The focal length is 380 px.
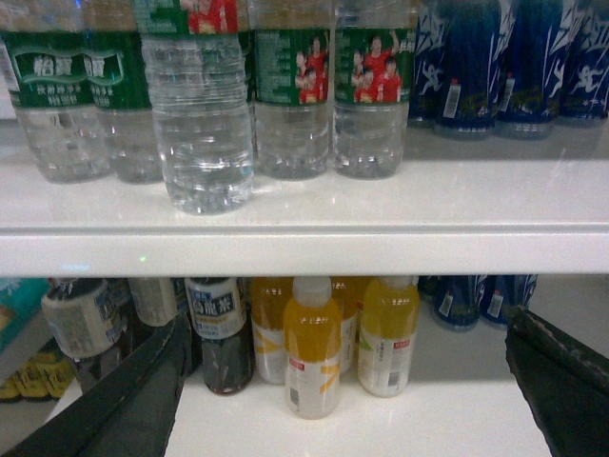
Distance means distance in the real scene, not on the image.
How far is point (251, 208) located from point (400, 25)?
0.568 ft

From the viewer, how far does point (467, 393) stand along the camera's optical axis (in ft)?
1.612

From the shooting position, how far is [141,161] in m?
0.315

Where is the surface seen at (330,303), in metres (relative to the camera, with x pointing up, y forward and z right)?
(-0.068, 0.398, 0.019)

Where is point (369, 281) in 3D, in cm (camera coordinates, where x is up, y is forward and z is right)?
(-5.1, 44.6, 6.7)

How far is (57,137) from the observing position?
0.306 m

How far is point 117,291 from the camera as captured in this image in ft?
1.414

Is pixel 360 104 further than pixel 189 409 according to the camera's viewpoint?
No

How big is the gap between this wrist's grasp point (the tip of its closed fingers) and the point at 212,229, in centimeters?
18.0

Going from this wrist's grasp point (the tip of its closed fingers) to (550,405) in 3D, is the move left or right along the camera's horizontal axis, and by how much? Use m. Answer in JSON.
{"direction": "right", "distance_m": 0.043}

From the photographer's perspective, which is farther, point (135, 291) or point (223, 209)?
point (135, 291)

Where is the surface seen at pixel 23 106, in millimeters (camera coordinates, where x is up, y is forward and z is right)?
(102, 290, -222)

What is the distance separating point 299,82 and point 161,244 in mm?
156

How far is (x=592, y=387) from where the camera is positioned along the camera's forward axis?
0.237ft

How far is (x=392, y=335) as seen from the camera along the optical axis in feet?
1.403

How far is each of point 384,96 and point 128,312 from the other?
37.8 cm

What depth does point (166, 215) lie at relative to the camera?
0.891 ft

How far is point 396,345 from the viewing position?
434 mm

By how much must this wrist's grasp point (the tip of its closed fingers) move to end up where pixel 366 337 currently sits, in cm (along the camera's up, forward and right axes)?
(-9.4, 34.5, 5.5)

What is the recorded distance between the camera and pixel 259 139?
0.327 m

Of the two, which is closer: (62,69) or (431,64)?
(62,69)

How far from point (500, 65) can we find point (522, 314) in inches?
16.48

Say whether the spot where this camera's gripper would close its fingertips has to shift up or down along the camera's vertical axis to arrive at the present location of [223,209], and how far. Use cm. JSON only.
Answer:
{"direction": "up", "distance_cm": 4.3}

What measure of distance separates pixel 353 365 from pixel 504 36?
16.99 inches

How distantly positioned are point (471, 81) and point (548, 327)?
405 mm
